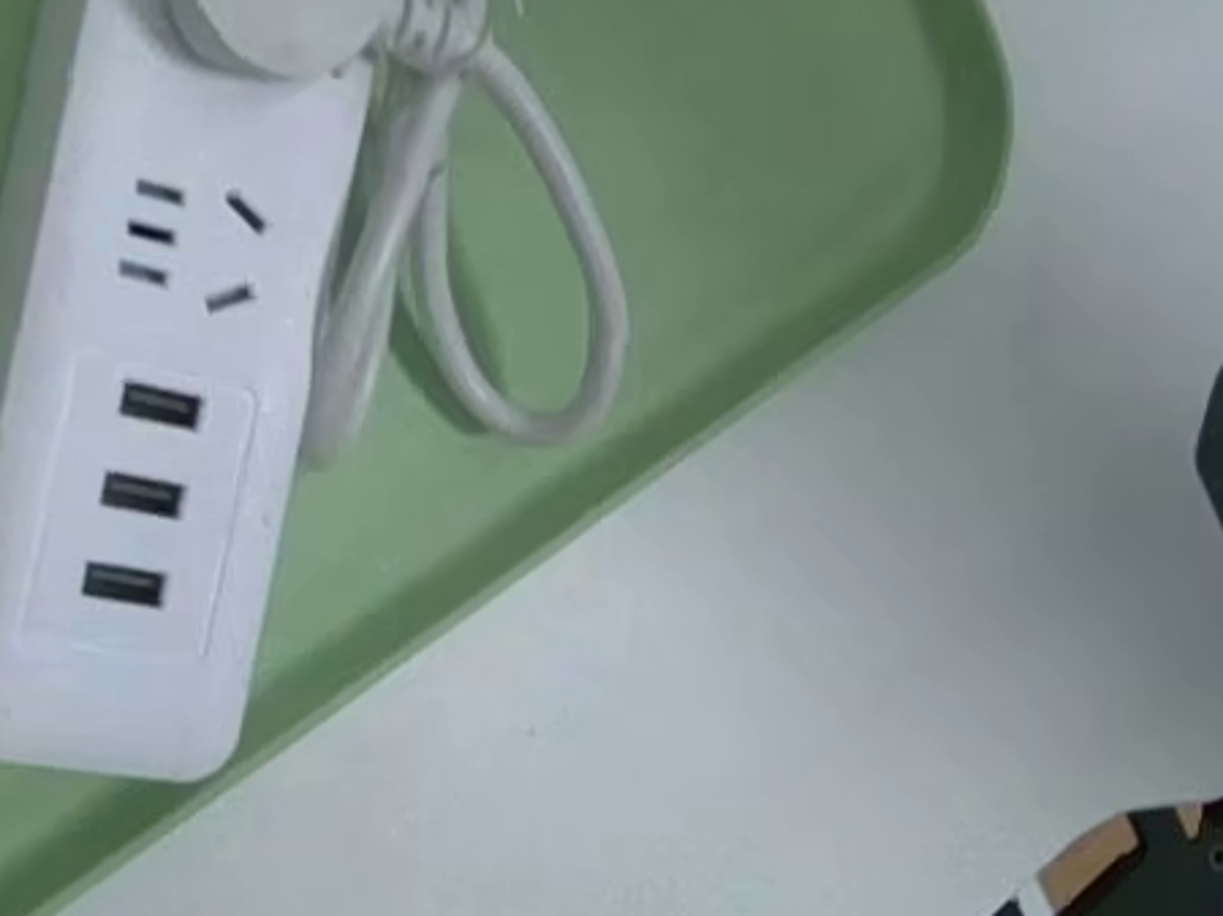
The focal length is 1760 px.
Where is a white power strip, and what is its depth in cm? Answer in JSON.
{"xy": [134, 384], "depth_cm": 27.1}
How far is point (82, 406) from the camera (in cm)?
26.8
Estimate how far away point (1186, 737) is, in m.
0.425
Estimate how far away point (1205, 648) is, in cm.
42.6
